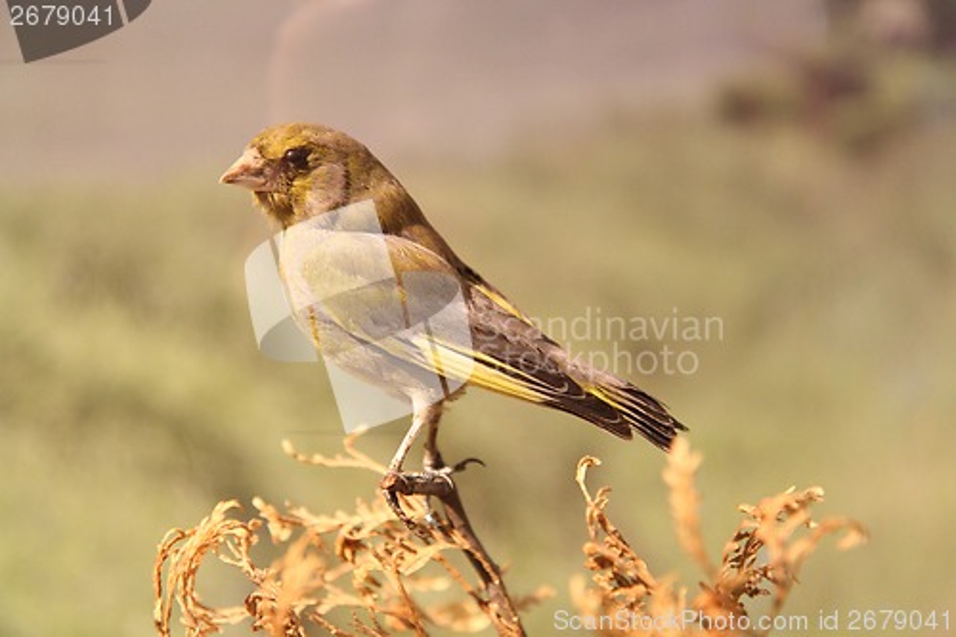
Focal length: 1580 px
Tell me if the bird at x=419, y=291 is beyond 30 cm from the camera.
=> yes
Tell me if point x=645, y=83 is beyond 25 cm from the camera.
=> yes
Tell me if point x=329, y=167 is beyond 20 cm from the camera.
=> yes
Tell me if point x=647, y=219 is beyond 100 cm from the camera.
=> no
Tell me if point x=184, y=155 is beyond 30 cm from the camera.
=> yes
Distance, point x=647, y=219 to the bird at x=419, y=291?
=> 16.8 cm
